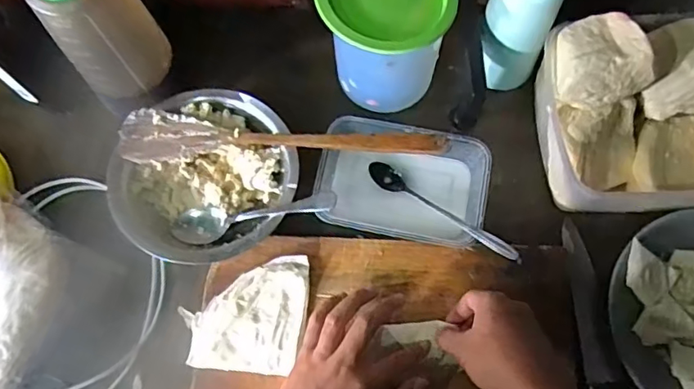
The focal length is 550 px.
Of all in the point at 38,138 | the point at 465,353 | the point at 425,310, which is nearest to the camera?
the point at 465,353

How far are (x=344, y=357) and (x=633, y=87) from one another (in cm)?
36.0

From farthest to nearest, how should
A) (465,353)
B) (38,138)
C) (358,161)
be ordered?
(38,138)
(358,161)
(465,353)

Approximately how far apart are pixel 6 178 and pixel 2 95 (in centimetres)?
12.3

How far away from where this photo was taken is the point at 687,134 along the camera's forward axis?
557 mm

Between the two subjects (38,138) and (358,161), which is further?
(38,138)

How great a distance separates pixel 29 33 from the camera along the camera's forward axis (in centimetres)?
56.1

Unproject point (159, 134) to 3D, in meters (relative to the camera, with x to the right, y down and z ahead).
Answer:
(-0.191, -0.061, 0.562)

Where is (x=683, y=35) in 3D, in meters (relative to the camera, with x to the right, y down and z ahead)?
(0.320, -0.151, 0.525)

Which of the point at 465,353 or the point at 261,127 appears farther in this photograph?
the point at 261,127

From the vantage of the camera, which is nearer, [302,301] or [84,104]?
[302,301]

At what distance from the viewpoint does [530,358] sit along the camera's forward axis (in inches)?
16.31

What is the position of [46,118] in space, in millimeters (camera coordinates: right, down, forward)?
(-358, -90, 657)

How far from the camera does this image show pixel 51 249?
0.559m

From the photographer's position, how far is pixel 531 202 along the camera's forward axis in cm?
61.1

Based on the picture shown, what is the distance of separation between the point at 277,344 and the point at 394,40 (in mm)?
303

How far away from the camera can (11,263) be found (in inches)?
21.01

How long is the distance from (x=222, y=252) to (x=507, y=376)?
0.933 ft

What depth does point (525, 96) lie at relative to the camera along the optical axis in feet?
2.050

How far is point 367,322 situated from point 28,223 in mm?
365

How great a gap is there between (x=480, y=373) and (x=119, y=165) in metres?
0.406

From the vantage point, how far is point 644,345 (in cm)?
52.0

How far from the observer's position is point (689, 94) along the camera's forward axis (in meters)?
0.518
